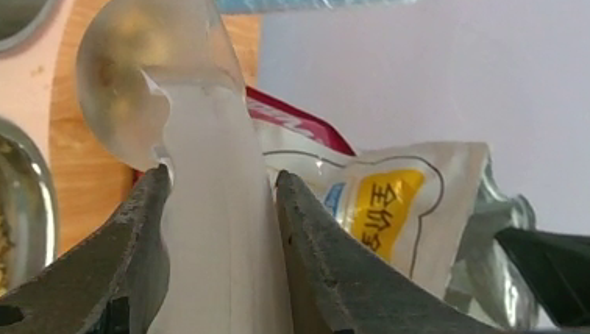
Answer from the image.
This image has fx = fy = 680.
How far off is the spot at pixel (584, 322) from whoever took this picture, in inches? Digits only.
20.1
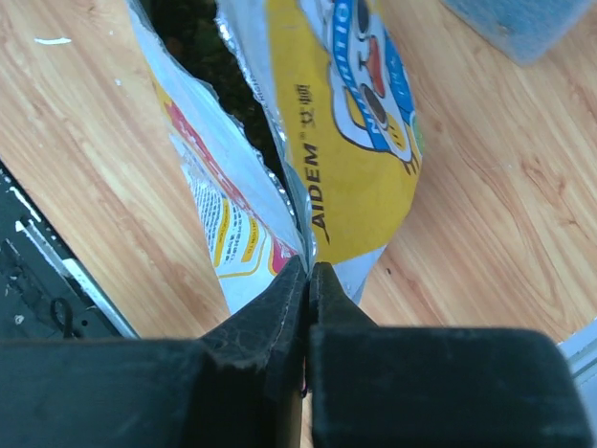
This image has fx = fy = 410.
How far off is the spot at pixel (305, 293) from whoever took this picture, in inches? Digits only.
4.5
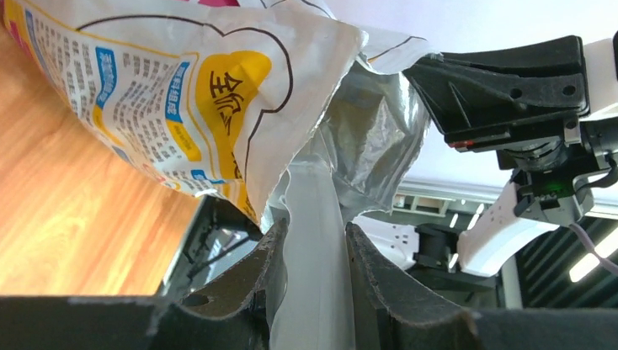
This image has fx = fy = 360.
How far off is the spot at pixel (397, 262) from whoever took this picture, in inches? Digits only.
3.8
